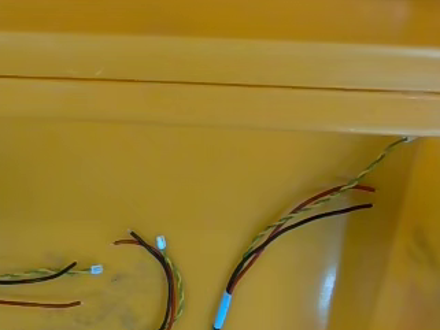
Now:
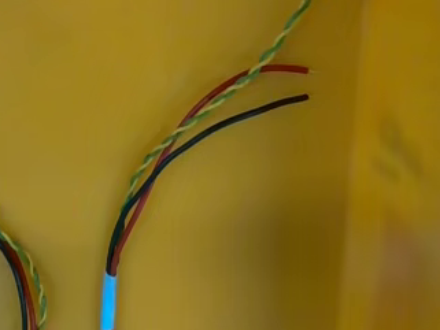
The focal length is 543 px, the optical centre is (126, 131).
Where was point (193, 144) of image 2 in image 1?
[297, 223]
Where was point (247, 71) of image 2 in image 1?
[339, 188]
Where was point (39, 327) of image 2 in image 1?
[175, 319]
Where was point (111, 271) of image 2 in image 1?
[229, 291]
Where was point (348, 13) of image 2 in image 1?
[405, 162]
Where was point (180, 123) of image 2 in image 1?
[291, 211]
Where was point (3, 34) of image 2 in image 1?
[198, 147]
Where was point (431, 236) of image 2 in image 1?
[435, 304]
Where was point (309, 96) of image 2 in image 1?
[372, 205]
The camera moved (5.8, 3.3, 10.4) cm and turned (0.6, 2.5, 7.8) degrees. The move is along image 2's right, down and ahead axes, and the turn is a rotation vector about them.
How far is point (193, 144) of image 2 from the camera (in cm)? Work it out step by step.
Match in image 1: (297, 223)
Lens distortion: small
Corrected for the turn = (297, 223) rotated by (-0.6, -2.5, -7.8) degrees = (283, 205)
Parallax in x = 283 - 193 = 90 px
Pixels from centre = 283 - 126 = 157 px
Depth = (focal length * move right - pixels from centre * move ahead) / parallax = (543 * 5.8 - 157 * 10.4) / 90 = (3149.4 - 1632.8) / 90 = 1516.6 / 90 = 16.9 cm
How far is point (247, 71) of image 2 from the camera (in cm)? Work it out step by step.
Match in image 1: (339, 188)
Lens distortion: small
Corrected for the turn = (339, 188) rotated by (-0.6, -2.5, -7.8) degrees = (318, 165)
Parallax in y = 165 - 71 = 94 px
Pixels from centre = 165 - 131 = 34 px
Depth = (focal length * move down - pixels from centre * move ahead) / parallax = (543 * 3.3 - 34 * 10.4) / 94 = (1791.9 - 353.6) / 94 = 1438.3 / 94 = 15.3 cm
